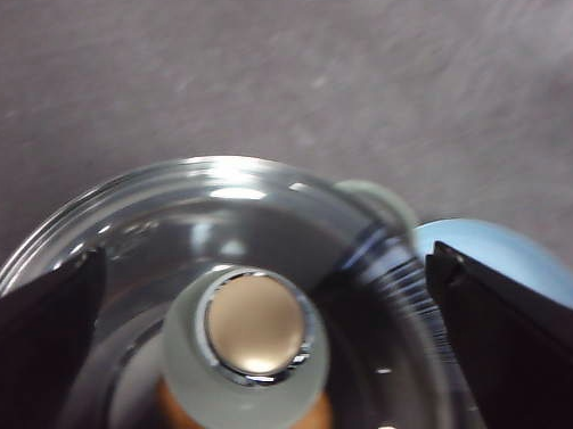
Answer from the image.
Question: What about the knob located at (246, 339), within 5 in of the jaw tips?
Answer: yep

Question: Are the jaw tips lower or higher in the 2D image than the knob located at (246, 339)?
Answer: higher

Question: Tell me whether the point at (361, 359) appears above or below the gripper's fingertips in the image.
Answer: below

